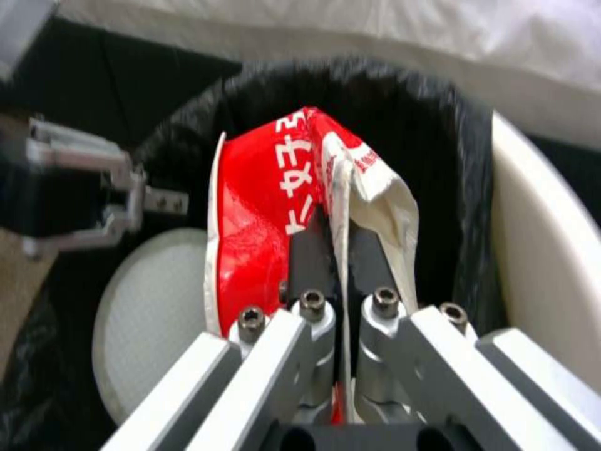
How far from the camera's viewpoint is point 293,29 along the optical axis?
0.30 meters

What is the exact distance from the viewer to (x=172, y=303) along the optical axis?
0.18m

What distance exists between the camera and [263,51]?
329mm

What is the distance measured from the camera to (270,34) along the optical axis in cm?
30.9

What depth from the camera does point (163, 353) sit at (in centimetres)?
18.0

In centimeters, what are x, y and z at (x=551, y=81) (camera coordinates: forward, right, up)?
(23.6, 19.2, 8.2)

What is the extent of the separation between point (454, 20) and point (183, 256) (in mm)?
243

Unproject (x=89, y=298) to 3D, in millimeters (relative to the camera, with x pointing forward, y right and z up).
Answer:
(181, -129, -35)

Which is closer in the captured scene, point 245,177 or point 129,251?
point 245,177

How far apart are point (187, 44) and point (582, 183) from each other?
1.455 feet

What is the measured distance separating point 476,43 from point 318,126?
0.608 ft

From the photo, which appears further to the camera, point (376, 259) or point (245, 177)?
point (245, 177)

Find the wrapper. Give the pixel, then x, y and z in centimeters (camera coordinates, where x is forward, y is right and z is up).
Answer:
(263, 200), at (14.4, -1.9, 0.8)

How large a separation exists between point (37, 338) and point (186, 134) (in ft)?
0.39

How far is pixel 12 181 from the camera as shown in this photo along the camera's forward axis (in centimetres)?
13.0

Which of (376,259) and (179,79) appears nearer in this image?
(376,259)

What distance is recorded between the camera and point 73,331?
18.0cm

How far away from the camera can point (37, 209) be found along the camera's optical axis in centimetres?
13.2
